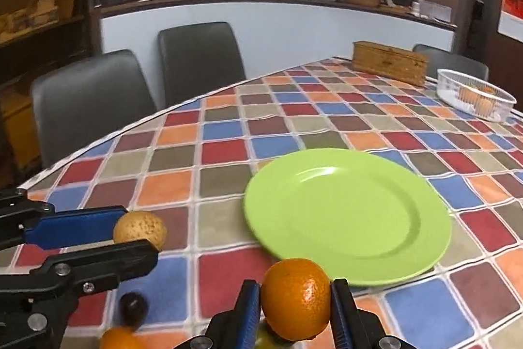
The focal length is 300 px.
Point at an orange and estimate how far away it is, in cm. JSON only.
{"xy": [296, 287], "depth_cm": 11.2}
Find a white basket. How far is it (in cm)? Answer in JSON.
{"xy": [460, 90], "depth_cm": 67.2}
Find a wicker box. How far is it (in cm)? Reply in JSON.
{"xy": [407, 66], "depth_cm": 83.6}
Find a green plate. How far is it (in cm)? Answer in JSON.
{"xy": [356, 213], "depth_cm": 31.9}
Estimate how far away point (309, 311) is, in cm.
10.9
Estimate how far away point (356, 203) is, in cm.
33.1
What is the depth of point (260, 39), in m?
1.38
